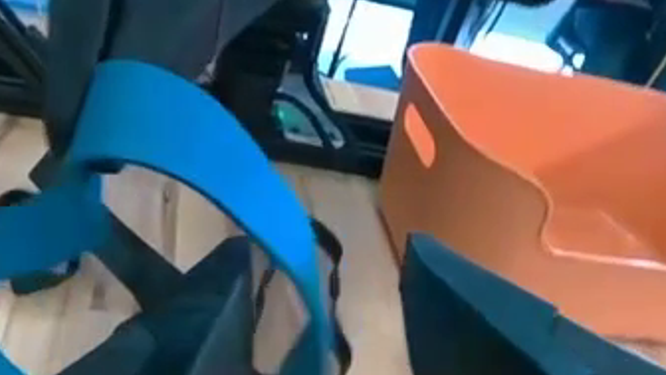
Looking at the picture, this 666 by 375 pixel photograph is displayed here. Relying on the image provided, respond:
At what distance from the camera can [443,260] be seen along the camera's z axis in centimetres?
9.5

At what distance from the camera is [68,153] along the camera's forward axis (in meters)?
0.087

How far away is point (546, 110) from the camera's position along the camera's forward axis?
1.754ft

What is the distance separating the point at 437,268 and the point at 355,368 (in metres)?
0.281

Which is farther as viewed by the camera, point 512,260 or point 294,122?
point 294,122

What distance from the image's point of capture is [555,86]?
20.66 inches

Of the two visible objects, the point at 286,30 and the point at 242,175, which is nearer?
the point at 242,175

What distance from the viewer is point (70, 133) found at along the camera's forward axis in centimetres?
8.7

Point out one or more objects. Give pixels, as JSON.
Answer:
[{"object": "blue rubber band", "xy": [195, 161]}]

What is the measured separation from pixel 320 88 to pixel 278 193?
19.05 inches

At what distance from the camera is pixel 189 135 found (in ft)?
0.279

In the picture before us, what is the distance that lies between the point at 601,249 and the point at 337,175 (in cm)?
22.1

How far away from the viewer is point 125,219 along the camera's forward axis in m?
0.398

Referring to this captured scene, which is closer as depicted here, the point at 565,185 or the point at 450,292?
the point at 450,292

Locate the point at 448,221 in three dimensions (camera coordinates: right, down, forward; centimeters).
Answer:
(6.7, 1.9, 39.0)

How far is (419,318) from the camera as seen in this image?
9.7 cm

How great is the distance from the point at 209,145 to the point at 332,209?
1.296 ft

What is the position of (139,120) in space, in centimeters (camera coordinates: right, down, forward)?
(-2.6, -0.9, 8.3)
